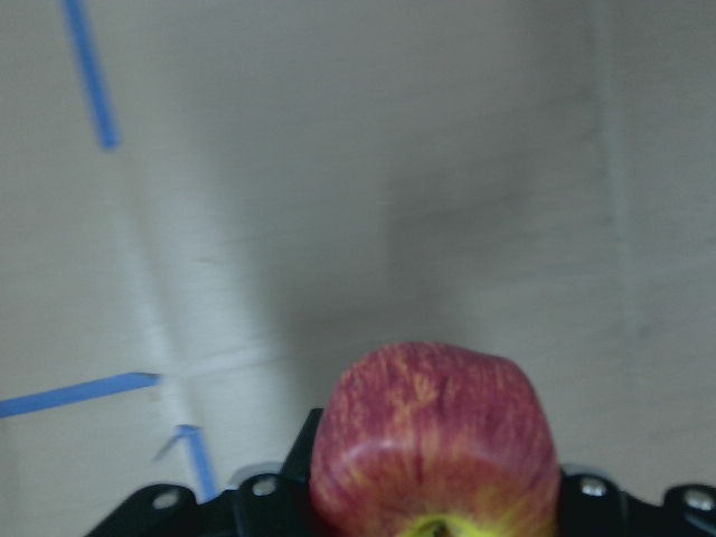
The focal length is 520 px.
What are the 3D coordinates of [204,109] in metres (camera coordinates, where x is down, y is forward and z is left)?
(-0.064, 0.208, 0.064)

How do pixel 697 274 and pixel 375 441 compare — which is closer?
pixel 375 441

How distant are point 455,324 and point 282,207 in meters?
0.09

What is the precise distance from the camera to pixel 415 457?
10.2 cm

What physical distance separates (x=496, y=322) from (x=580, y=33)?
119 mm

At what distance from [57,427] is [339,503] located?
0.610 feet

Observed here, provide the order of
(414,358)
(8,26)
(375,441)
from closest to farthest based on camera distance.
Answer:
(375,441) < (414,358) < (8,26)

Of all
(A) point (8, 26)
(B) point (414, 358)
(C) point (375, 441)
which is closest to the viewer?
(C) point (375, 441)

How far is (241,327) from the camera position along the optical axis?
222mm

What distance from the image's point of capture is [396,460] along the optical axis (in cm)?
10.2

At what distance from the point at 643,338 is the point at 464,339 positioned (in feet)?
0.25

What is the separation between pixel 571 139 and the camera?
0.21m

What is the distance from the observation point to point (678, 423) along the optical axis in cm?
22.4

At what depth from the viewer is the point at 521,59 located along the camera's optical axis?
201 millimetres

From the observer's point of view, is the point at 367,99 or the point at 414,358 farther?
the point at 367,99

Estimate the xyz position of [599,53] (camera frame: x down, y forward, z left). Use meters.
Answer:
(-0.083, 0.200, -0.091)

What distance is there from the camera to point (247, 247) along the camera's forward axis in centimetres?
21.7

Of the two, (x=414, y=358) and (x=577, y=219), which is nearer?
(x=414, y=358)

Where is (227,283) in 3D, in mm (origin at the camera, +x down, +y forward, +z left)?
(7, 219, 57)

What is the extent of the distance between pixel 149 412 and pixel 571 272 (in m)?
0.19

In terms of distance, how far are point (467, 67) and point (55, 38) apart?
0.16 m

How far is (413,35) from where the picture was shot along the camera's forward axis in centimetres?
20.1

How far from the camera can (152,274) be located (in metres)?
0.22
